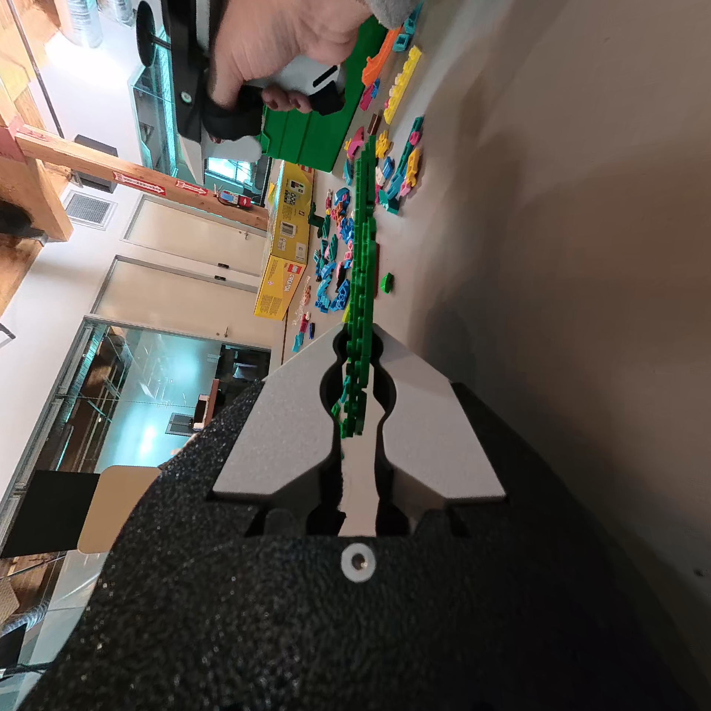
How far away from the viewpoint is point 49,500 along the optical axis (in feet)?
3.812

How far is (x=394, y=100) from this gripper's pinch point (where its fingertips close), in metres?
0.220

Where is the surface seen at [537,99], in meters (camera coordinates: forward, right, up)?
(0.114, 0.070, 0.098)

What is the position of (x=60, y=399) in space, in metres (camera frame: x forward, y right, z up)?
(3.165, -3.134, -0.466)

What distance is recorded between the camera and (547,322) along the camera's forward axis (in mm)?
95

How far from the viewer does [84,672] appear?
41mm

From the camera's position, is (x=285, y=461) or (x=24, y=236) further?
(x=24, y=236)

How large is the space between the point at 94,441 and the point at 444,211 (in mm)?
4251

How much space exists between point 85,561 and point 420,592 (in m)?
4.135

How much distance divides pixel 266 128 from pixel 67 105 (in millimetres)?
5415

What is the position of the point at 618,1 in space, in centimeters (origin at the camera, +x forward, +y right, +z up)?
(9.2, 8.1, 10.9)

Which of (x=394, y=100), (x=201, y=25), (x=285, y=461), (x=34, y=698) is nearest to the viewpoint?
(x=34, y=698)

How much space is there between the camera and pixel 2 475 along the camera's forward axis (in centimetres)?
271.5

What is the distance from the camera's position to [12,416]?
9.514 feet

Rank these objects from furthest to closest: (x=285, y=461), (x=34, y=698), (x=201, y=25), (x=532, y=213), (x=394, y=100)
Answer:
(x=394, y=100)
(x=201, y=25)
(x=532, y=213)
(x=285, y=461)
(x=34, y=698)

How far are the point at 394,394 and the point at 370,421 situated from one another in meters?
0.109

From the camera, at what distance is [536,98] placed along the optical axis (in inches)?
4.53

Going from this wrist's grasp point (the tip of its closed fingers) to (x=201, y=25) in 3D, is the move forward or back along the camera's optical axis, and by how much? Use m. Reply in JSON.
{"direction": "forward", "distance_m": 0.018}

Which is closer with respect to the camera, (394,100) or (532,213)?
(532,213)

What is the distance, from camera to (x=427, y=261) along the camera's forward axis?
166mm

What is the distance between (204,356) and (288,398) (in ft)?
14.285

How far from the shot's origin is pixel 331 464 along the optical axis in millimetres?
71

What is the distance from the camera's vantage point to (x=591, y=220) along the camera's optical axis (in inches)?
3.46

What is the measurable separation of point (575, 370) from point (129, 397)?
14.084 feet

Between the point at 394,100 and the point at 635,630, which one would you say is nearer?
the point at 635,630

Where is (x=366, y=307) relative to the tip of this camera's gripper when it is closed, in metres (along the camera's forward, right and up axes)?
(-0.044, 0.004, 0.002)

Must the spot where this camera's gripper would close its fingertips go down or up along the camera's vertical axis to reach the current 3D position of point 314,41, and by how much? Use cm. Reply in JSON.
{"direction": "up", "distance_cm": 18.2}
